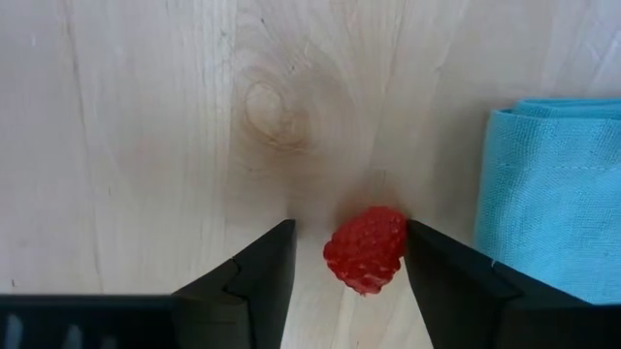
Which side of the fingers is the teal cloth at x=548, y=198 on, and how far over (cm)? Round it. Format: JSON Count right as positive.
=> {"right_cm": 6}
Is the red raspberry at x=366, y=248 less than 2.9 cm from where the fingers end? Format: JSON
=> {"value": true}
